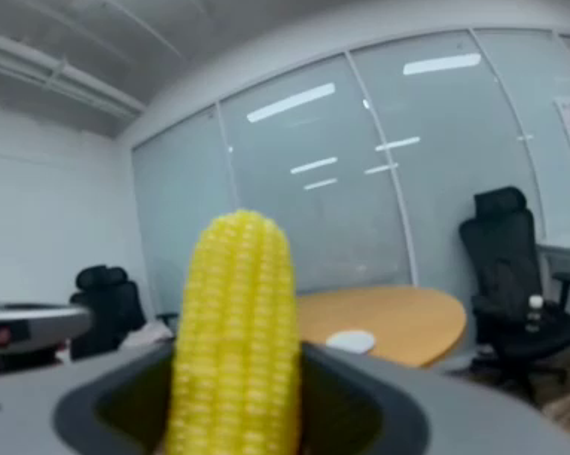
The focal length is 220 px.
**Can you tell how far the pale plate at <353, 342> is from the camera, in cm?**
The camera is 67.5 cm from the pale plate at <353, 342>.

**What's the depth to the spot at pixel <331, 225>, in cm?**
The camera is 149.2 cm from the spot at pixel <331, 225>.

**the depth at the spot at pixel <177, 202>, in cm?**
It's roughly 178.2 cm from the lens.

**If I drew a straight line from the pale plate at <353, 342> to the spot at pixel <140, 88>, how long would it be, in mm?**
About 2903 mm.

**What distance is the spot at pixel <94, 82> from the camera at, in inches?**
51.8 in.

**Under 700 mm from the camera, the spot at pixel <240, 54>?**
no

